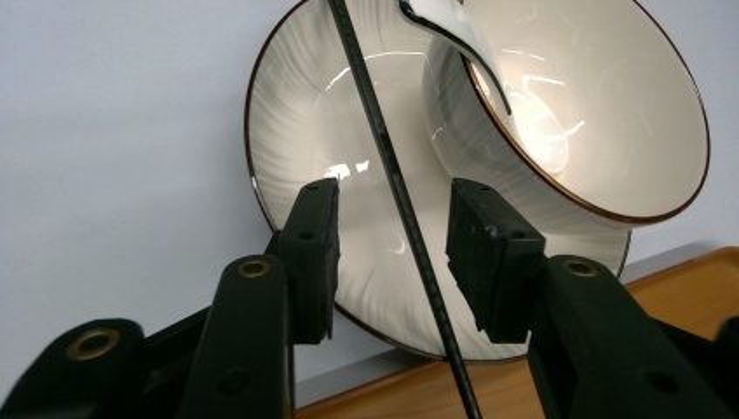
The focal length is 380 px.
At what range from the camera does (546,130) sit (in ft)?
0.579

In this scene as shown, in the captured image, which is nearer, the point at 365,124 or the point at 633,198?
the point at 633,198

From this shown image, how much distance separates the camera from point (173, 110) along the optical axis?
16.3cm

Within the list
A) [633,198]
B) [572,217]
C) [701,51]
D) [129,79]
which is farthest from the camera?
[701,51]

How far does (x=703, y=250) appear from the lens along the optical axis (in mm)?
230

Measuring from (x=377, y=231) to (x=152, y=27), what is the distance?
139 millimetres

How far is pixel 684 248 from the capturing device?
225mm

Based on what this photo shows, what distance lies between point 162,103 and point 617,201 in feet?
0.623

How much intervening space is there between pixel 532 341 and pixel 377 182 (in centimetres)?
10.7

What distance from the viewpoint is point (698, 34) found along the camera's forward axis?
0.997 ft

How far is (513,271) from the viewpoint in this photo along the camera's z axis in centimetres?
7.6

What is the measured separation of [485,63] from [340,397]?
122 millimetres

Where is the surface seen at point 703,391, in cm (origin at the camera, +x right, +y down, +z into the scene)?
(4.2, 2.3, 4.8)

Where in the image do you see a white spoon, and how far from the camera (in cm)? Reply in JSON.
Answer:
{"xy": [454, 28], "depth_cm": 10.0}

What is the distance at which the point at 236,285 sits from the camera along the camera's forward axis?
68 millimetres

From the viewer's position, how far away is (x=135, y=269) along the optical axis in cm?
14.0

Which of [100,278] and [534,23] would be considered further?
[534,23]

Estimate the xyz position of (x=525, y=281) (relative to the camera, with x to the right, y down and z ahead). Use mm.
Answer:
(32, 15, 77)
